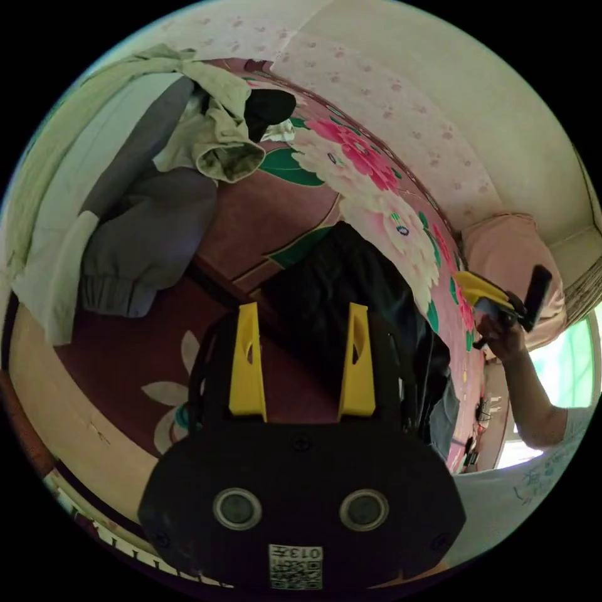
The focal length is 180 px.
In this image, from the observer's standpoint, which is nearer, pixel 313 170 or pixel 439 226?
pixel 313 170

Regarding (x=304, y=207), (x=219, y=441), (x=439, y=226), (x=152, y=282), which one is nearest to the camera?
(x=219, y=441)

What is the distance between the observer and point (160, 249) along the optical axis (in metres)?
0.127

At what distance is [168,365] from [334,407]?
223 millimetres

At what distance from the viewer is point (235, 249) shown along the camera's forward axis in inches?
8.78

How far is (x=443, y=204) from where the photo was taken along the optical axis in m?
1.188

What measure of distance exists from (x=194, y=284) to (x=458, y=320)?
1053 mm

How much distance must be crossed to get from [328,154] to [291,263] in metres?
0.507

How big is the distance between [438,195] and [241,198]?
185.4cm

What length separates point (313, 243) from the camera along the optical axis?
0.975 ft

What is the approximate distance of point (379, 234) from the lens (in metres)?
0.442

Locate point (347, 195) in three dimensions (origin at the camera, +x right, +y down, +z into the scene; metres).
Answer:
(0.124, -0.305, 0.424)

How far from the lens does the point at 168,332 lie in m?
0.160

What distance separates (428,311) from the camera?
1.571 ft

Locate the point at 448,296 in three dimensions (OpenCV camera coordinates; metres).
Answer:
(0.669, -0.043, 0.649)

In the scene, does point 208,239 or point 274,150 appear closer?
point 208,239

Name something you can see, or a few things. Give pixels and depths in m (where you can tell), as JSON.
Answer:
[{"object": "black pants", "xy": [351, 282]}, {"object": "pink pillow", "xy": [507, 250]}, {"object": "floral bedspread", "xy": [276, 213], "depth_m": 0.276}]

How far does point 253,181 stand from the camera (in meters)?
0.272
